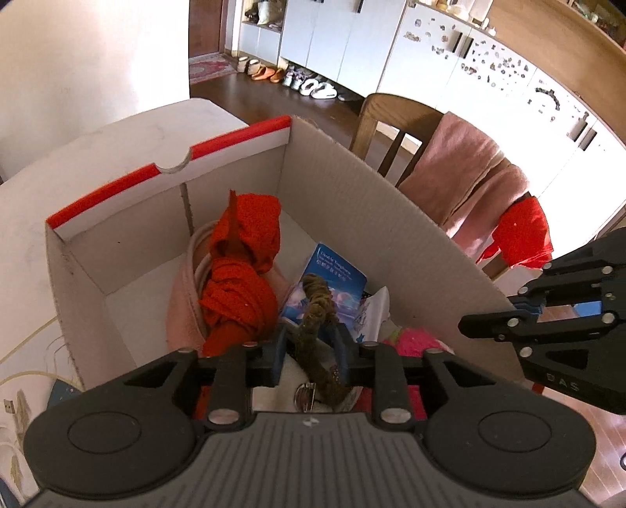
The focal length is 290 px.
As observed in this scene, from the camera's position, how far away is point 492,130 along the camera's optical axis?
1.275 metres

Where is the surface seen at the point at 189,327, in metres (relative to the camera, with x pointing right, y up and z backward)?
(-0.082, -0.045, -0.185)

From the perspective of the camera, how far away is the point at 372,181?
0.654ft

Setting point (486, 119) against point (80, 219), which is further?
point (486, 119)

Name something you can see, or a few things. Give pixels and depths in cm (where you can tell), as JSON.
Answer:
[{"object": "blue packet", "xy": [333, 274]}, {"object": "brown braided cord", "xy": [319, 313]}, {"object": "cardboard box", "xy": [352, 188], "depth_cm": 21.6}]

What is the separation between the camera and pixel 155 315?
0.217 meters

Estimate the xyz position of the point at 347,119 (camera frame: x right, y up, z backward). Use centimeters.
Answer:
(26.7, 99.7, -187.6)

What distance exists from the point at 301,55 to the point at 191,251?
2.297 meters

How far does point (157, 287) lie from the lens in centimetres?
23.0

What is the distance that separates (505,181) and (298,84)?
2.014m

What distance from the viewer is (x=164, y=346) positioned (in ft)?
0.676

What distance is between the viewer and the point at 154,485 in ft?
0.115

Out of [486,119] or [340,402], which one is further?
[486,119]

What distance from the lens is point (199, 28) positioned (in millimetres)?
1944

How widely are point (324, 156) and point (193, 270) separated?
134mm

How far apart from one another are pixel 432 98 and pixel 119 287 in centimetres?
179.3

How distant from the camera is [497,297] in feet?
0.520

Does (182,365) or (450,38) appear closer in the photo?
(182,365)
